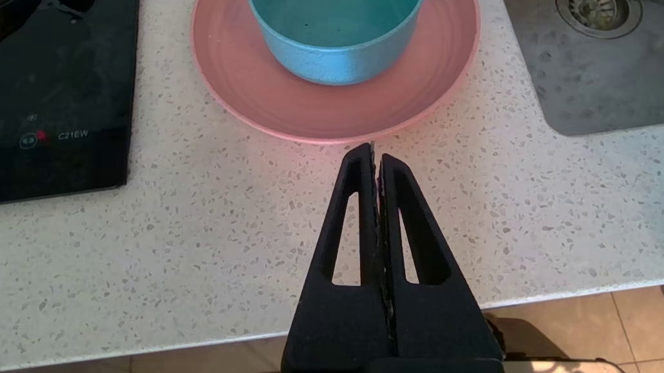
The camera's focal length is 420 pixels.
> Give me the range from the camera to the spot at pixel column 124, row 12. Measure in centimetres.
That's 32.0 centimetres.
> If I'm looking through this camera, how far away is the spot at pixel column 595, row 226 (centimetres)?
Roughly 24.8 centimetres.
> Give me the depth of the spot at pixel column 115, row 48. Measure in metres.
Roughly 0.309 metres.
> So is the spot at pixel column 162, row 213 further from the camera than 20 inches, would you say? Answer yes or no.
No
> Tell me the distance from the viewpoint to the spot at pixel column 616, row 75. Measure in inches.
Estimated at 11.1 inches.
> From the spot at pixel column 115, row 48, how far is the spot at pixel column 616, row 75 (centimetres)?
It's about 35.9 centimetres.
